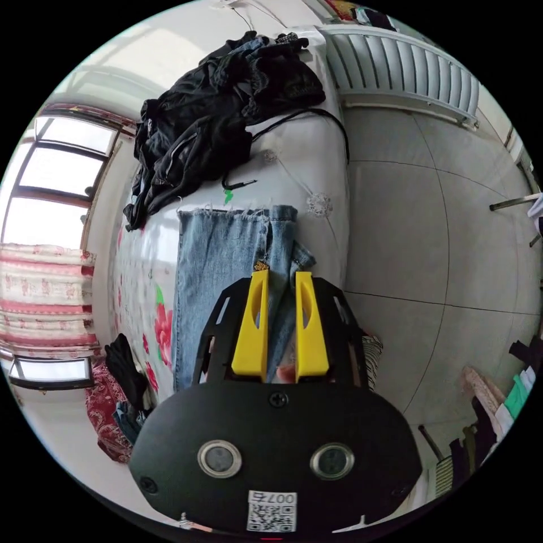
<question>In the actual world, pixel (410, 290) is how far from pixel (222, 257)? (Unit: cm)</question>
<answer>100cm</answer>
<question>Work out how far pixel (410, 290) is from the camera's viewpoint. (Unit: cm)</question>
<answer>71cm</answer>
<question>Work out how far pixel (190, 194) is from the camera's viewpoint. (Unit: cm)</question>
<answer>34cm</answer>
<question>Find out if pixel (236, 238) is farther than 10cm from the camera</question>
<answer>yes</answer>
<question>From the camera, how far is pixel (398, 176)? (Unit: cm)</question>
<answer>71cm</answer>
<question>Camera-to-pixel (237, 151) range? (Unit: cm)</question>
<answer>20cm</answer>
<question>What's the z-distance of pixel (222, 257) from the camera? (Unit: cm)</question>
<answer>23cm</answer>
